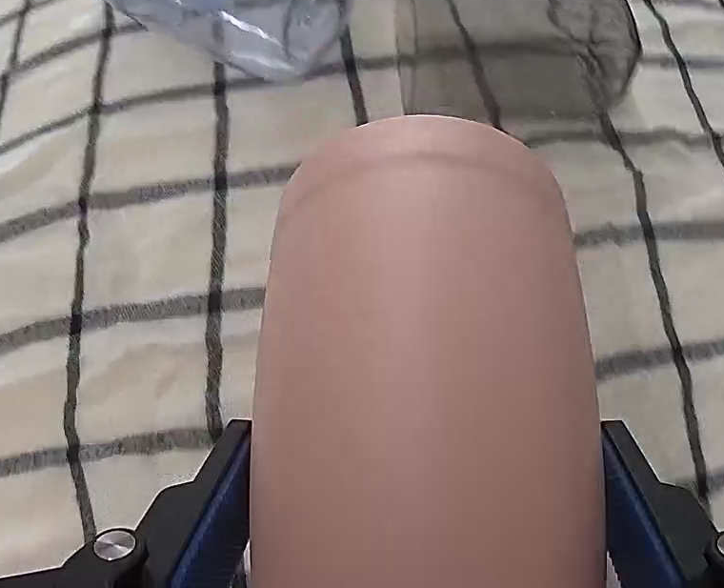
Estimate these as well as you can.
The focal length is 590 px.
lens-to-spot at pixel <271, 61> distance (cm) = 22.4
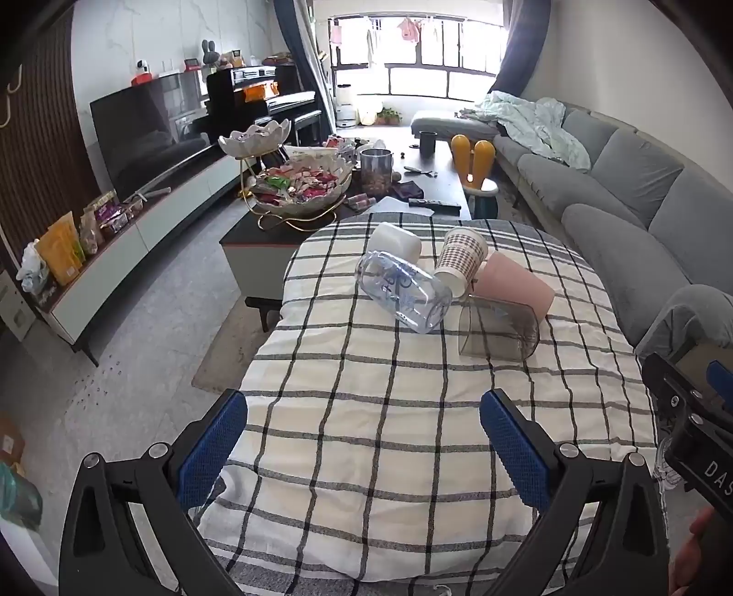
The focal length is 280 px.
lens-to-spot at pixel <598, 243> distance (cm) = 71.1
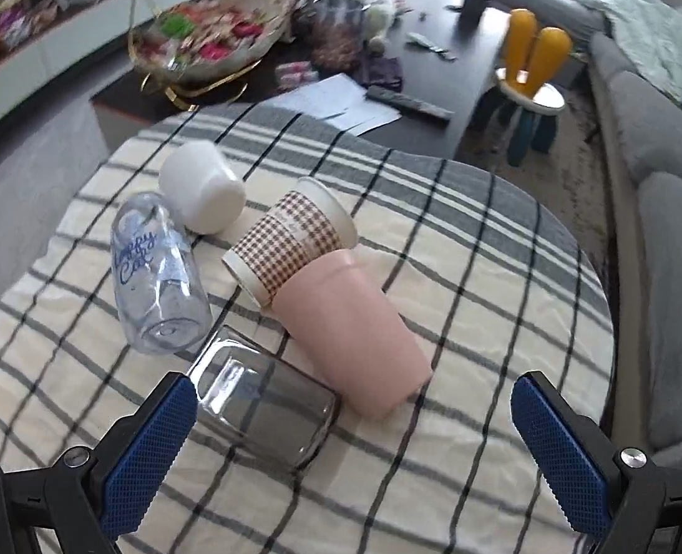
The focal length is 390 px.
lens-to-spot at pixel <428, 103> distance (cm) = 65.4
